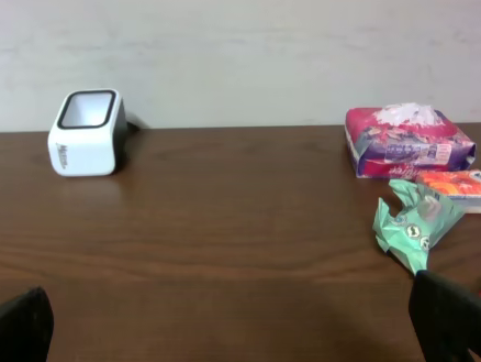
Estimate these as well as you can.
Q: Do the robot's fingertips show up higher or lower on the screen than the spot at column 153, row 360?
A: Higher
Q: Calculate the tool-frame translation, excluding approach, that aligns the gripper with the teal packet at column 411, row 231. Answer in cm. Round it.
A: Right 17 centimeters / down 10 centimeters
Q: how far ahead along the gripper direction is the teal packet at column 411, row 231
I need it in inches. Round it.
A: 8 inches
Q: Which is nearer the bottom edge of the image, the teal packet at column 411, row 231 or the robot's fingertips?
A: The robot's fingertips
